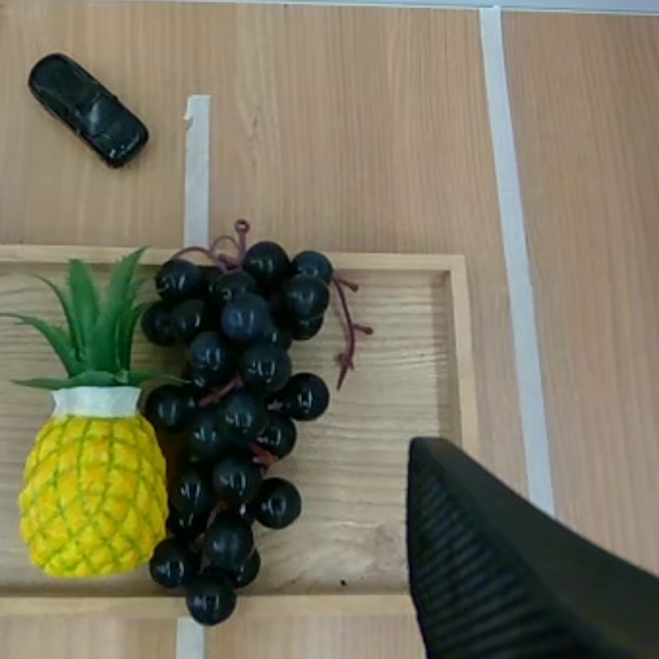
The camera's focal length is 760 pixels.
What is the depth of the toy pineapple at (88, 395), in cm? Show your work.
Actual size ≈ 12.2 cm
Endpoints: (83, 265), (96, 574)
Size in the image = √((96 − 83)² + (574 − 265)²) = 309 px
Depth = focal length × actual size / size in the image = 760 × 12.2 / 309 = 30.0 cm
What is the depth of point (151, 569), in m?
0.31
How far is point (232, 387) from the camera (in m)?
0.32
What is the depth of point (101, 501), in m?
0.29
